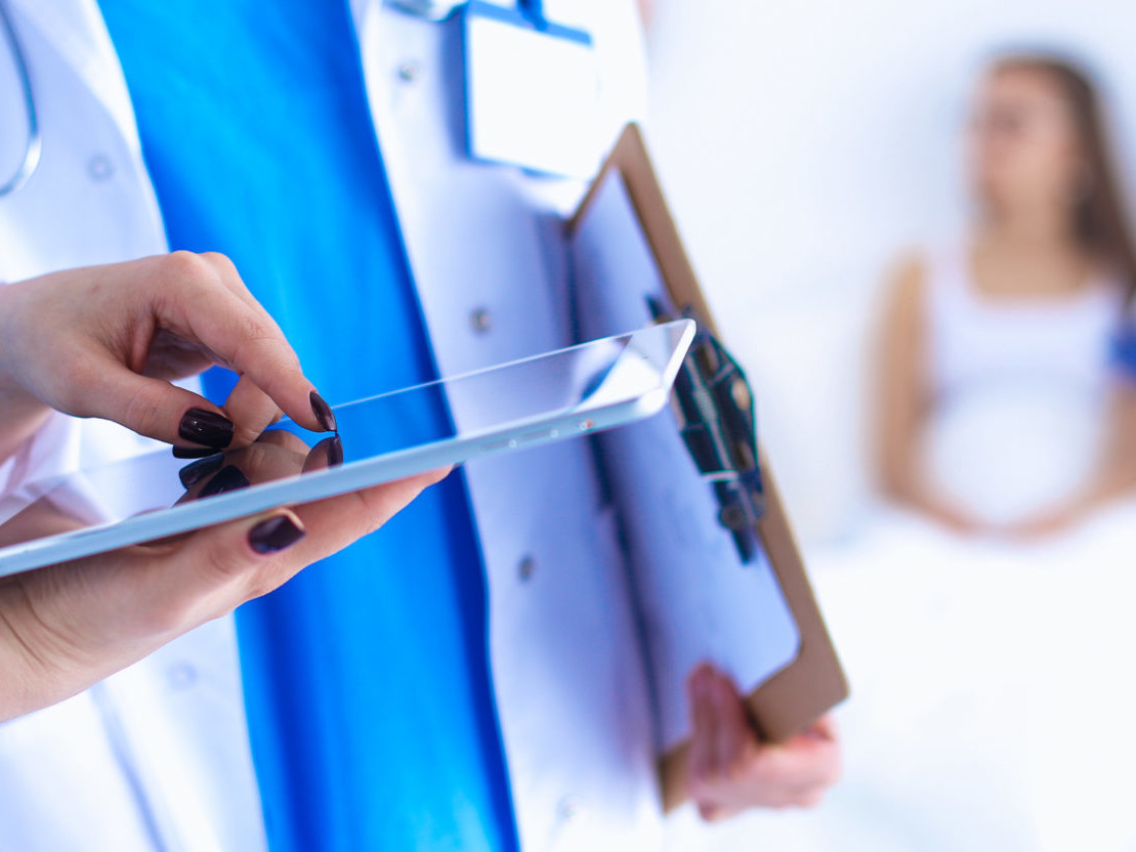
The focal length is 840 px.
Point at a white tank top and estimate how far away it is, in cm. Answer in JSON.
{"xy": [1014, 391], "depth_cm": 97.1}
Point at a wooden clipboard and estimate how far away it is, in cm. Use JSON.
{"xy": [773, 527], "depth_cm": 28.9}
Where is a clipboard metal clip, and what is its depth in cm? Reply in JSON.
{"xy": [721, 430], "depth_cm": 28.7}
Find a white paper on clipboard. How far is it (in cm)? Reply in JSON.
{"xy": [674, 495], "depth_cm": 34.7}
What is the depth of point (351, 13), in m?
0.34
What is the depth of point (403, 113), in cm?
34.4
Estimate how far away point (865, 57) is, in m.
0.83
